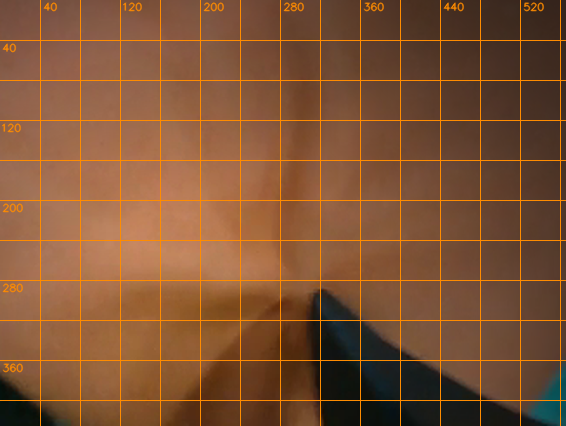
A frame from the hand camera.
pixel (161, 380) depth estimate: 13.0cm
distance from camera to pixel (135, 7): 12.5cm
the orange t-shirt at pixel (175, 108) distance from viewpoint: 12.9cm
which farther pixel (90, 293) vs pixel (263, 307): pixel (263, 307)
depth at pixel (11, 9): 11.4cm
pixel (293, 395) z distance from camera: 14.2cm
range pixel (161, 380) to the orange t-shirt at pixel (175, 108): 5.3cm
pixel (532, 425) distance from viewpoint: 8.0cm
